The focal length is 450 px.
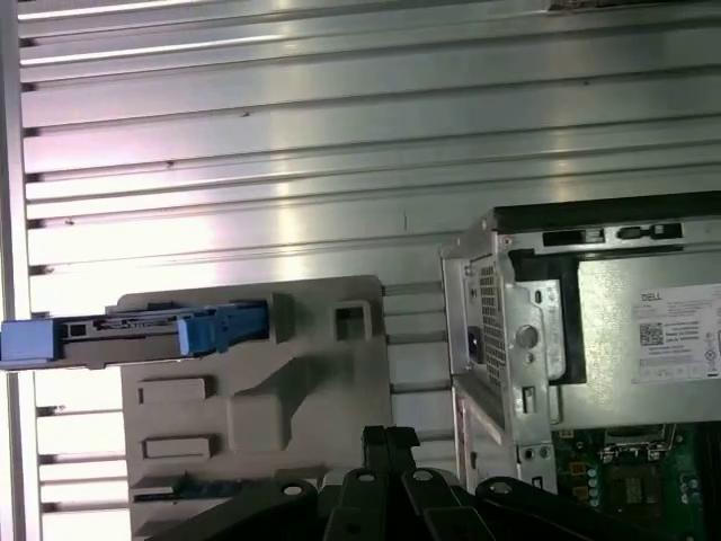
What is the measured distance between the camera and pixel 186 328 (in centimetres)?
20.3

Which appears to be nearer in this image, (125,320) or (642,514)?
(125,320)

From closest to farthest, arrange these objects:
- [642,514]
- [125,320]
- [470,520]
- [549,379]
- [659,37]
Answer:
[470,520], [549,379], [125,320], [642,514], [659,37]

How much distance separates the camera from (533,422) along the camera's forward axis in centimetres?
18.9

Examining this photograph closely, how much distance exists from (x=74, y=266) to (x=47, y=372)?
0.092 meters

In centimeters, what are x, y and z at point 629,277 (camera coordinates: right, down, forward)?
(12.4, 0.1, 20.2)

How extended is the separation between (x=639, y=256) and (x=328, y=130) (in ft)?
0.838

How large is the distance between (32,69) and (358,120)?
29.0 centimetres

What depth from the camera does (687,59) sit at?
1.191 ft

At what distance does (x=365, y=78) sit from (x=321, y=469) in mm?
321

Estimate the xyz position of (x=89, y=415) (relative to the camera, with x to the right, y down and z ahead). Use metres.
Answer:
(-0.226, 0.118, 0.373)

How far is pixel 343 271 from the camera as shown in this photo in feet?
1.205

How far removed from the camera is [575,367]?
195mm

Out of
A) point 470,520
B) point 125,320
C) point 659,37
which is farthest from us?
point 659,37

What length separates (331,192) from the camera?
1.217 feet

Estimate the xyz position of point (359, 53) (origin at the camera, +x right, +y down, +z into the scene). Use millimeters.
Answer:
(2, -187, 374)

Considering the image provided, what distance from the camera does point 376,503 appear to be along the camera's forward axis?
93 millimetres

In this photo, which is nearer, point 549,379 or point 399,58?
point 549,379

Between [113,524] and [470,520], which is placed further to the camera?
[113,524]

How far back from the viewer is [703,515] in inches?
12.97

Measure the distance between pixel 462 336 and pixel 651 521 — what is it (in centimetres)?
19.6

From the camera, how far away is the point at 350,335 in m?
0.353

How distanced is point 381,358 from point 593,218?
207mm
